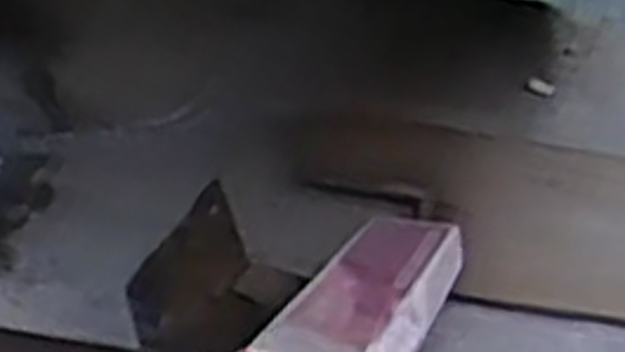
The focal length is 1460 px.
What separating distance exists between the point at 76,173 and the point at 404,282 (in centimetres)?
28.7

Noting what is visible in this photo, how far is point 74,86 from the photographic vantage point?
1.51 m

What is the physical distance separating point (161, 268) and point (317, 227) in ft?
0.71

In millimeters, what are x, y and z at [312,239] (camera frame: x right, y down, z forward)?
(0, 57, 1302)

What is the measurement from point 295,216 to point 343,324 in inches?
8.68

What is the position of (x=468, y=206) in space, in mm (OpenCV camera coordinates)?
(147, 30, 1412)

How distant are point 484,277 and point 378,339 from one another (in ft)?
0.81

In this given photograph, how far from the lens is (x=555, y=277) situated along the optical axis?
1.36 metres

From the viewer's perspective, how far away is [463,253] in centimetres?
131.5

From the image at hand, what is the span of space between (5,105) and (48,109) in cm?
6.4

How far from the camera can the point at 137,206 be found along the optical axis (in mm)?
1224

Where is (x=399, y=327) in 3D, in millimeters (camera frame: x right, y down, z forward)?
(68, 117, 1141)

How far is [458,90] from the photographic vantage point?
1.66 meters

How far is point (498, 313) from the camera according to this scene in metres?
1.30

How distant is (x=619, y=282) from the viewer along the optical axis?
1.38m

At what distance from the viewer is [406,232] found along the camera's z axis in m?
1.29

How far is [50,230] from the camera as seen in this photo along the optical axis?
3.992 ft
